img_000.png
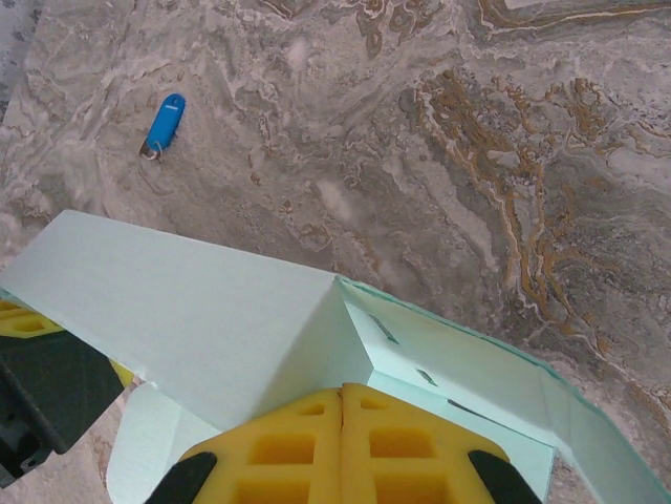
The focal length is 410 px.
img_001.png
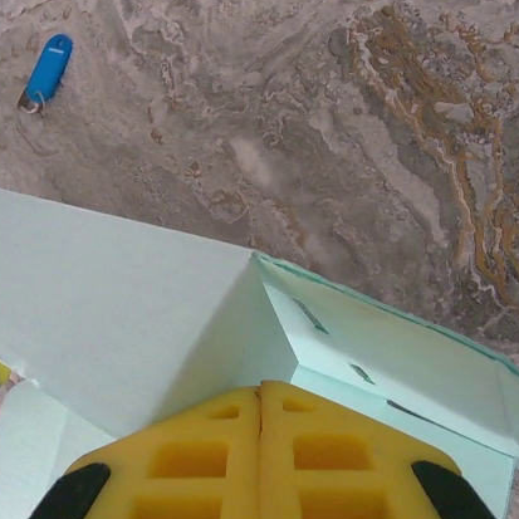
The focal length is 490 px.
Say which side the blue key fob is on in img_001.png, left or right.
left
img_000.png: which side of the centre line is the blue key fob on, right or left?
left
